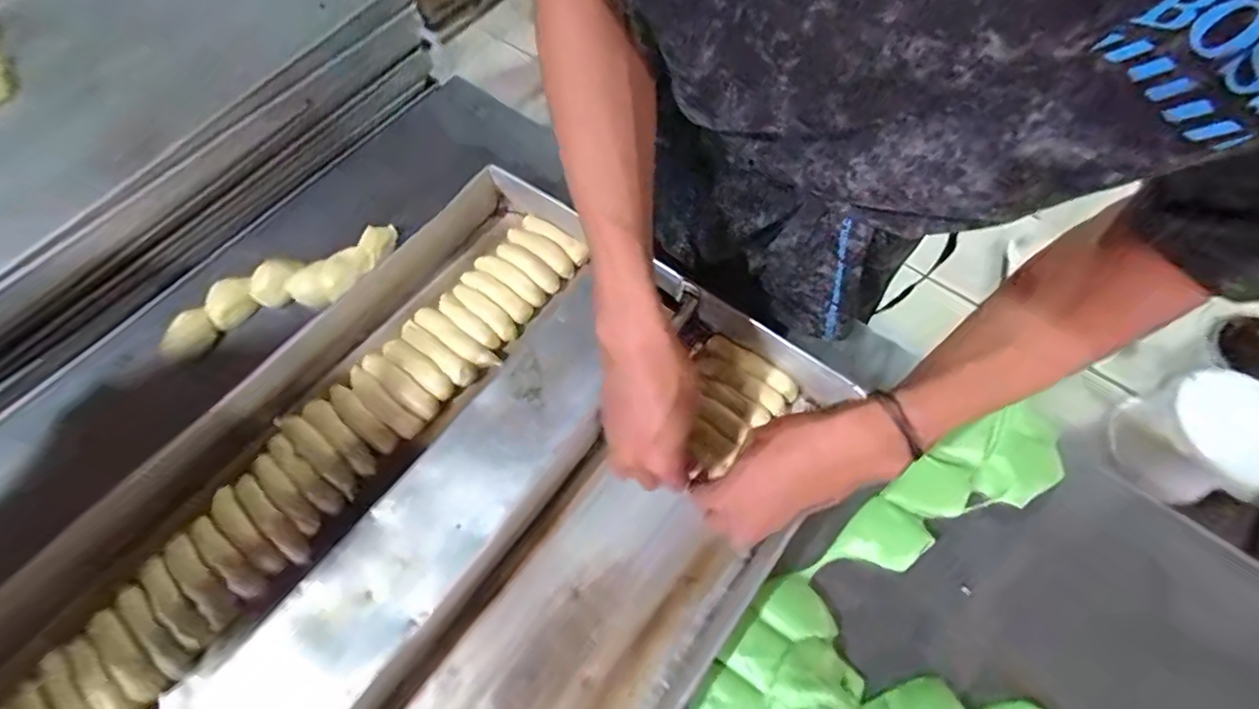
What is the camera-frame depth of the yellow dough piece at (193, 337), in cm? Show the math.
Opposite edges: (160, 353), (210, 320)
Real span across the line of sight ≈ 6.0 cm
Apparent span = √((210 - 160)² + (353 - 320)²) = 60 px
Focal length ≈ 530 px
Distance from the camera = focal length × real span / apparent span = 530 × 6.0 / 60 = 53.0 cm
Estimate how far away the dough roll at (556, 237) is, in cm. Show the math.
Opposite edges: (525, 216), (586, 258)
Real span across the line of sight ≈ 8.1 cm
Apparent span = √((586 - 525)² + (258 - 216)²) = 74 px
Distance from the camera = focal length × real span / apparent span = 530 × 8.1 / 74 = 58.0 cm
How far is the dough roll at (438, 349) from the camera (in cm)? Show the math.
Opposite edges: (402, 327), (472, 382)
Real span across the line of sight ≈ 8.7 cm
Apparent span = √((472 - 402)² + (382 - 327)²) = 89 px
Distance from the camera = focal length × real span / apparent span = 530 × 8.7 / 89 = 51.8 cm
